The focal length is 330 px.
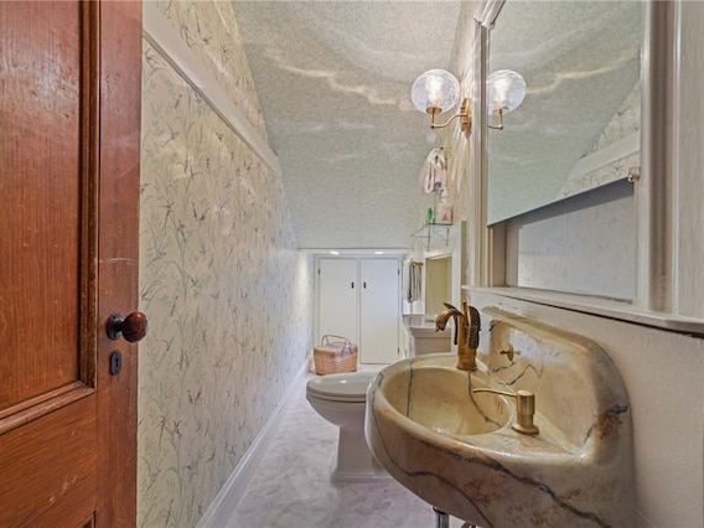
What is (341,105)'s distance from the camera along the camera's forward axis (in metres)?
2.00

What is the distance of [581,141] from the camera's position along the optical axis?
2.20 feet

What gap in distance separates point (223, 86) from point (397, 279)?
9.42ft

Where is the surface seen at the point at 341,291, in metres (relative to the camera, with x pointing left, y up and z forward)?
(0.12, -0.34, 3.99)

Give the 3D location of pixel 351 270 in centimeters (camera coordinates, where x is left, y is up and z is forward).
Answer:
(0, -8, 397)

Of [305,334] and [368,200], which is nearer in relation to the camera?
[368,200]

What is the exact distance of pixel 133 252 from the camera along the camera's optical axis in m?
0.67

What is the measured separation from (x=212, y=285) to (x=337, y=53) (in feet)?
4.49

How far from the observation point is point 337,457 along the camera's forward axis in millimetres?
1764

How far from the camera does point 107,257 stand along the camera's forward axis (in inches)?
23.2

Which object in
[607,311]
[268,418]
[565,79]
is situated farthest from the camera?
[268,418]

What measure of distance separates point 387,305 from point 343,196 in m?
1.75

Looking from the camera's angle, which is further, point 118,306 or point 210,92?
point 210,92

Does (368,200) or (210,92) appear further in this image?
(368,200)

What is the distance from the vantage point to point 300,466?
72.3 inches

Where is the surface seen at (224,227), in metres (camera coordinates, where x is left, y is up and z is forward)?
(0.54, 0.16, 1.42)

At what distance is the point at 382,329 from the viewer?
12.8ft

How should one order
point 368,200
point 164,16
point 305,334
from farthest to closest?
1. point 305,334
2. point 368,200
3. point 164,16

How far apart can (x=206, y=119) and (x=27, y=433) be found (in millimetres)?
1105

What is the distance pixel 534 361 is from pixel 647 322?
297 mm

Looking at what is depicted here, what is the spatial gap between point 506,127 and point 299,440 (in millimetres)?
2087

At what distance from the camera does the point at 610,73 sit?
58 cm

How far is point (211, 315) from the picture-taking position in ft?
4.29
